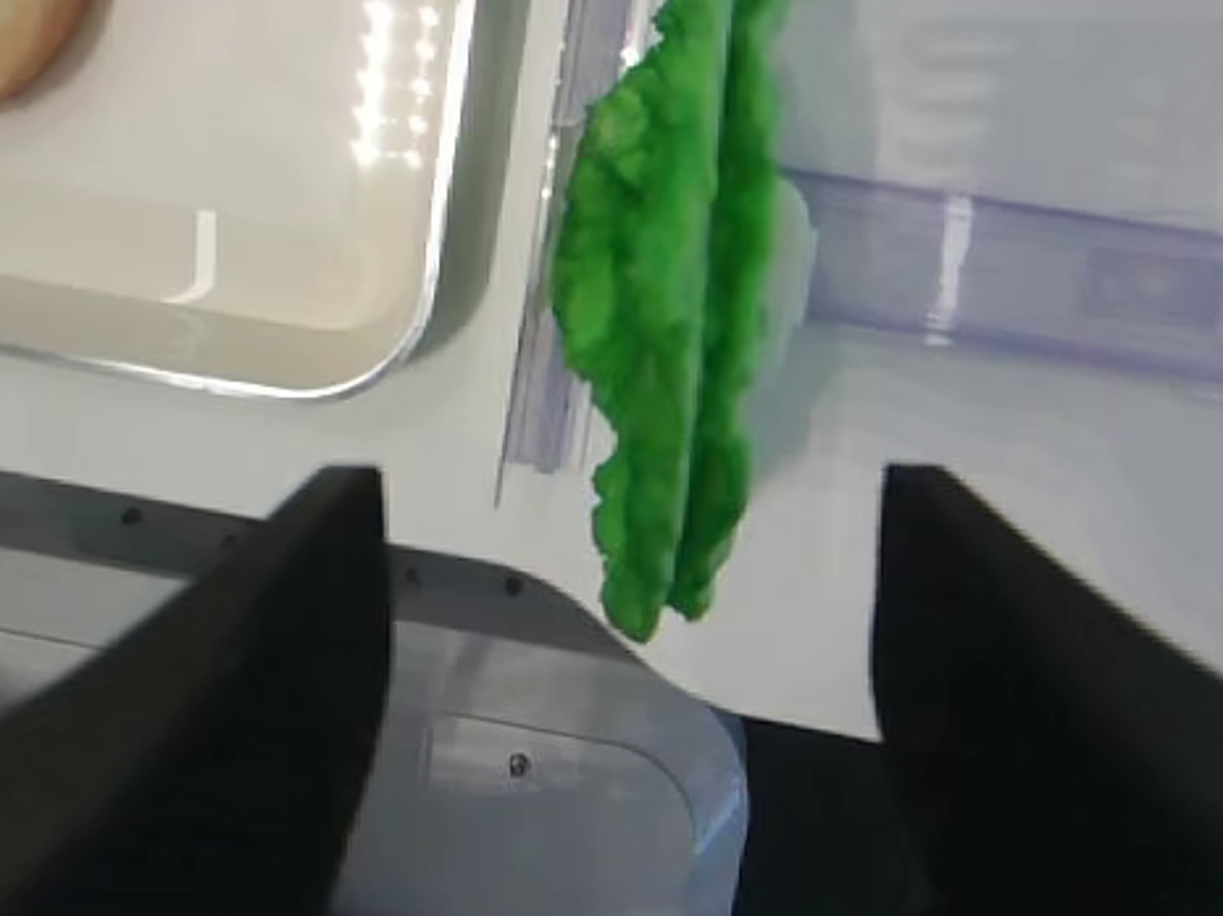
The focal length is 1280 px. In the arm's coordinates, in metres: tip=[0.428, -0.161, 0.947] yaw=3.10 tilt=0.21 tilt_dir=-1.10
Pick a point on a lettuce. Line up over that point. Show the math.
Lettuce: pixel (677, 288)
Going straight down, the gripper lands at: (661, 421)
Offset right in the picture ≈ 0.002 m
Offset up in the picture ≈ 0.017 m
Picture right, in the arm's axes = (cos(yaw), sin(yaw)) = (cos(3.10), sin(3.10)) = (-0.999, 0.042)
Picture up, in the arm's axes = (-sin(yaw), cos(yaw)) = (-0.042, -0.999)
Move = offset right · picture right + offset up · picture up = 0.002 · (-0.999, 0.042) + 0.017 · (-0.042, -0.999) = (-0.003, -0.017) m
Target = tip + move = (0.428, -0.161) + (-0.003, -0.017) = (0.425, -0.178) m
Length of the move = √((-0.003)² + (-0.017)²) = 0.017 m
Lined up before moving (within 0.02 m)? 0.017 < 0.02, so yes
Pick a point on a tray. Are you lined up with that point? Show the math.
Tray: pixel (311, 90)
Going straight down, the gripper lands at: (661, 421)
Offset right in the picture ≈ -0.088 m
Offset up in the picture ≈ 0.034 m
Picture right, in the arm's axes = (cos(yaw), sin(yaw)) = (cos(3.10), sin(3.10)) = (-0.999, 0.042)
Picture up, in the arm's axes = (-sin(yaw), cos(yaw)) = (-0.042, -0.999)
Move = offset right · picture right + offset up · picture up = -0.088 · (-0.999, 0.042) + 0.034 · (-0.042, -0.999) = (0.086, -0.038) m
Target = tip + move = (0.428, -0.161) + (0.086, -0.038) = (0.514, -0.199) m
Length of the move = √(0.086² + (-0.038)²) = 0.094 m
Lined up (within 0.02 m)? 0.094 ≥ 0.02, so no
